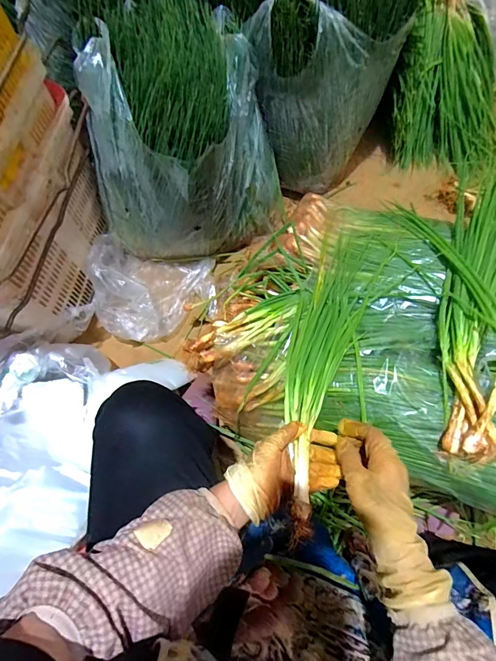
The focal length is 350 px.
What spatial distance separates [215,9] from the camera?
27.67 inches

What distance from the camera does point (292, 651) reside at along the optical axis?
1.125ft

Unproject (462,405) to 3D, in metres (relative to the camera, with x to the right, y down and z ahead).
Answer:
(0.282, 0.099, 0.466)

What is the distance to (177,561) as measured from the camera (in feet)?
1.092

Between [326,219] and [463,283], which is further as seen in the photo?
[326,219]

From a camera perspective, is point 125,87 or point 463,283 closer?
point 463,283

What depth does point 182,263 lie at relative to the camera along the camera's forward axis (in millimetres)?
924

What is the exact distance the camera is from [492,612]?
366 mm

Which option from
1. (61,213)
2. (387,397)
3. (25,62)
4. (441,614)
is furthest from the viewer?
(61,213)

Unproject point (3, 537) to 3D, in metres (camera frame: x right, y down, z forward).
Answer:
(-0.356, 0.302, 0.517)

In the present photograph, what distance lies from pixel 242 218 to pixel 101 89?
371 mm

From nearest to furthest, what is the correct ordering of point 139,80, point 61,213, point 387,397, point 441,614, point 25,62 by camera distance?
point 441,614 → point 387,397 → point 25,62 → point 139,80 → point 61,213

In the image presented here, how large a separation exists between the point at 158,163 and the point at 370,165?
0.638m

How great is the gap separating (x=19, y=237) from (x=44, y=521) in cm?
45.5

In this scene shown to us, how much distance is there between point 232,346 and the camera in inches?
22.06

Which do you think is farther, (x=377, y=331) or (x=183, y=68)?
(x=183, y=68)

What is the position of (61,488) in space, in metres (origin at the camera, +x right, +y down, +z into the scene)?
(-0.299, 0.252, 0.567)

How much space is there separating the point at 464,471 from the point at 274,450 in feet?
0.903

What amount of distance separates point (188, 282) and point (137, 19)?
1.837ft

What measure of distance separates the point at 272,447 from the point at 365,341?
226mm

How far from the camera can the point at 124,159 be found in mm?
699

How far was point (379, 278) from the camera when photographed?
0.572 metres

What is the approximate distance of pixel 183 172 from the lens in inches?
25.64
